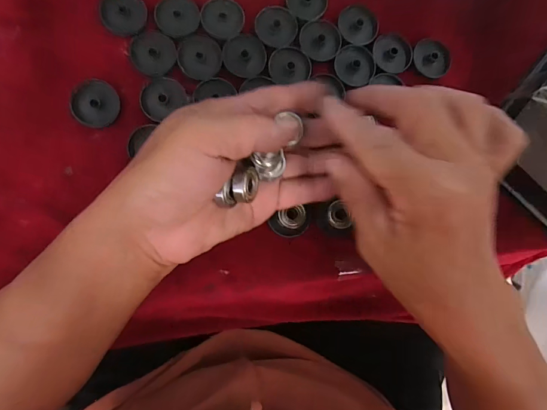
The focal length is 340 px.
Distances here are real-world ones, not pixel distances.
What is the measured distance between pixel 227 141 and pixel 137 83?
128mm

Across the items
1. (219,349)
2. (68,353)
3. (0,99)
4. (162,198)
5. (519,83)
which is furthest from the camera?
(219,349)

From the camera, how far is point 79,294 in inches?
6.86

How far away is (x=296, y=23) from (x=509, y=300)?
235 mm

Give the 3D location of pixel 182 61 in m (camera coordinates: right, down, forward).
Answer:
(-0.068, -0.106, 0.249)

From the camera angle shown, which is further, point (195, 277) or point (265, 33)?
point (265, 33)

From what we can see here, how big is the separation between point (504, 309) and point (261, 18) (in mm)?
252

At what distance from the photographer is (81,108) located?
233 mm

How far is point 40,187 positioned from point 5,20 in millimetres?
119

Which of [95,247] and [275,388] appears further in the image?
[275,388]

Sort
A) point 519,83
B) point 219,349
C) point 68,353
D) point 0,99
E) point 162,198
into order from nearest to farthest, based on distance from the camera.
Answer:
point 162,198
point 68,353
point 0,99
point 519,83
point 219,349

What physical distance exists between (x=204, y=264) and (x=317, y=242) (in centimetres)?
8.5

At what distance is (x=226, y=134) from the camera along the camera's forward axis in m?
0.164

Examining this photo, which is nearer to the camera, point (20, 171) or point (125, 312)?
point (125, 312)

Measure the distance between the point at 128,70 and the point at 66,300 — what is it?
16.7 cm

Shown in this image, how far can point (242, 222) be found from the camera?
0.203 meters

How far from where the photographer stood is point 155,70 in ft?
0.809

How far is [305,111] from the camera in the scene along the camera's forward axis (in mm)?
210

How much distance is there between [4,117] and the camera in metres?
0.223

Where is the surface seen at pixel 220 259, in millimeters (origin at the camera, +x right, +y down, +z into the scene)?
(-38, 39, 239)

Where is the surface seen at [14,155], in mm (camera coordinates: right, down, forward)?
(-180, -34, 228)

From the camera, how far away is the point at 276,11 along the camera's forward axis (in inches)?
10.37

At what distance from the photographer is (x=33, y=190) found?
235mm
